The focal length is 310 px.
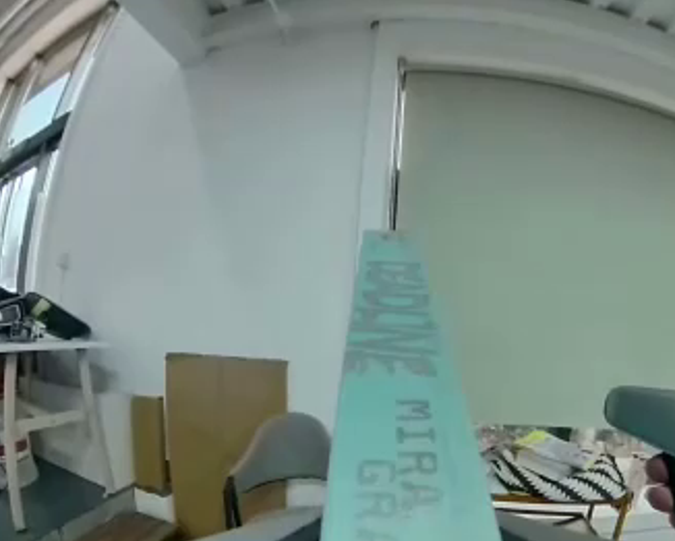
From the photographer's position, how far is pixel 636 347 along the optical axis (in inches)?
41.80

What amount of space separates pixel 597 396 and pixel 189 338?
6.527 ft

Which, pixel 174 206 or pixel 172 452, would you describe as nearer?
pixel 172 452

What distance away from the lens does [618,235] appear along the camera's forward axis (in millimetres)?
1194

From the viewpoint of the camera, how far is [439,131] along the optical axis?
1.521 m

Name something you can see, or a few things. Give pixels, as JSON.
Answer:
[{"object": "book", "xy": [408, 496]}]

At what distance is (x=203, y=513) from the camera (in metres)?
1.186

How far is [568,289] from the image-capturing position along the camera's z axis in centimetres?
121.7

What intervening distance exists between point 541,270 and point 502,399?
2.080ft

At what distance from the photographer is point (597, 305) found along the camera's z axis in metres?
1.162

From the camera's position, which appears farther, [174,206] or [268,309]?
[174,206]

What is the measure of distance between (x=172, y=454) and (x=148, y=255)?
3.338ft

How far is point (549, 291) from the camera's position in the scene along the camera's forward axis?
1.239 m

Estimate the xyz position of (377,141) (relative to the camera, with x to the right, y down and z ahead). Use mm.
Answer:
(162, -565, 1375)

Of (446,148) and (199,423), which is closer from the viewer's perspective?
(199,423)

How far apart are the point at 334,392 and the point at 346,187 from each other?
870mm

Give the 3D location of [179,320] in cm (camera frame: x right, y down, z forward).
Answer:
(-77.5, 21.1, 147.7)

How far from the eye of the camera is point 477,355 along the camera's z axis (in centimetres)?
127.1
